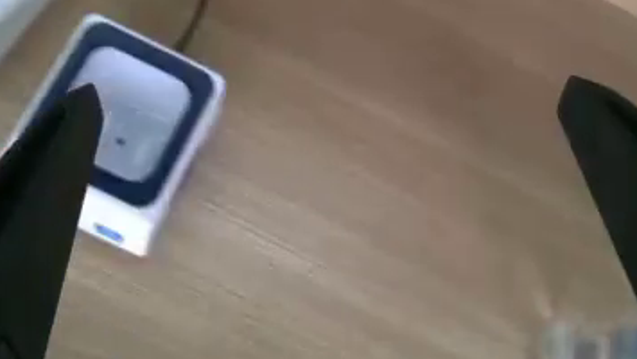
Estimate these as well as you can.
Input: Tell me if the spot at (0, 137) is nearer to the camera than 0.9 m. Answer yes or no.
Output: yes
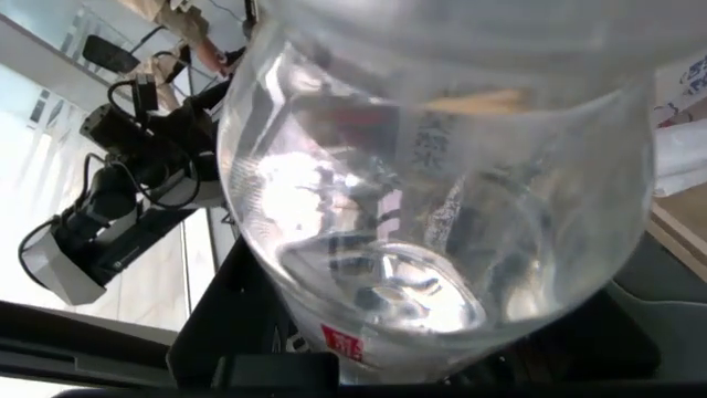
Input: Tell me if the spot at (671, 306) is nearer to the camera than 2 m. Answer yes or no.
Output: yes
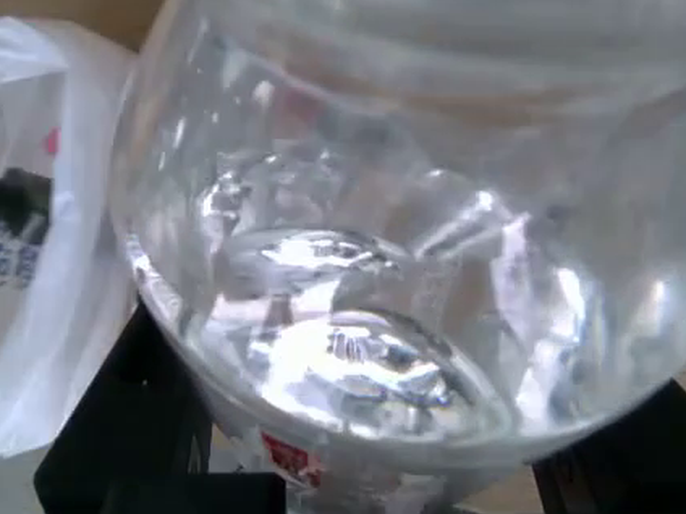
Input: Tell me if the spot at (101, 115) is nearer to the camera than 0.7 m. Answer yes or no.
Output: yes
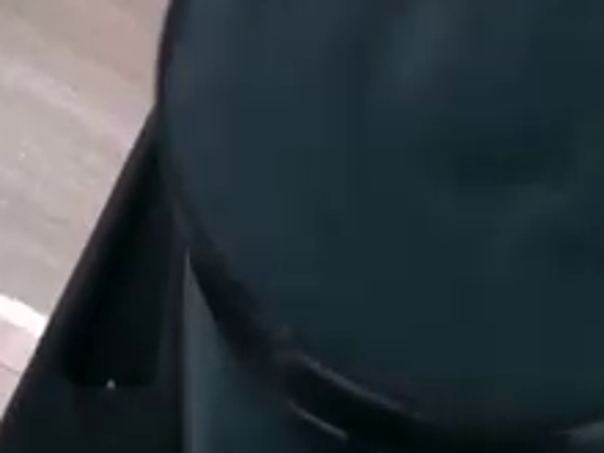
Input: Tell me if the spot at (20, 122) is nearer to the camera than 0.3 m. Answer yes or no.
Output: no
